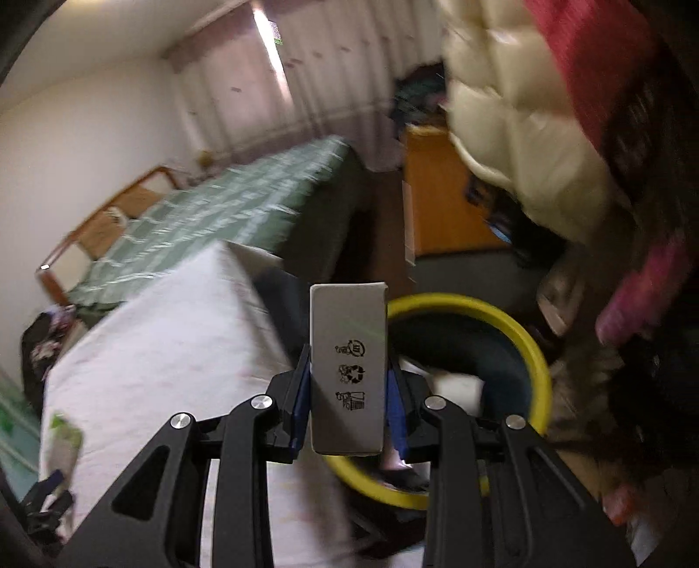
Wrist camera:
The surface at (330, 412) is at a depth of 10 cm.
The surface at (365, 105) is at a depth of 225 cm.
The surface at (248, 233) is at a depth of 88 cm.
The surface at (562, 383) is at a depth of 31 cm.
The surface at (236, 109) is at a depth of 240 cm.
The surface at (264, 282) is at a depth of 53 cm.
